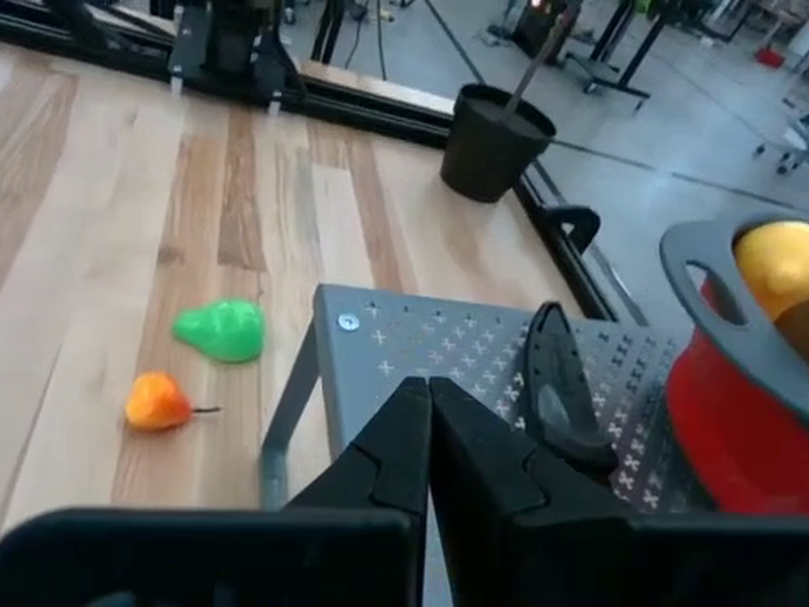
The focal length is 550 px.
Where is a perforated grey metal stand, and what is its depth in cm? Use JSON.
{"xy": [385, 336], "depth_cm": 23.2}
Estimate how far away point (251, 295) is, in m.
0.415
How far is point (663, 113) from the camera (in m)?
4.750
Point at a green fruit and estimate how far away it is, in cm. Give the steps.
Position in the image: (219, 327)
Opposite edges: (174, 331), (263, 331)
Span in pixels = 263 - 174 = 89 px
Real span ~ 5.8 cm
Distance from the camera = focal length * real span / span in pixels = 550 * 5.8 / 89 = 35.8 cm
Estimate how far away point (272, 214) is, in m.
0.497
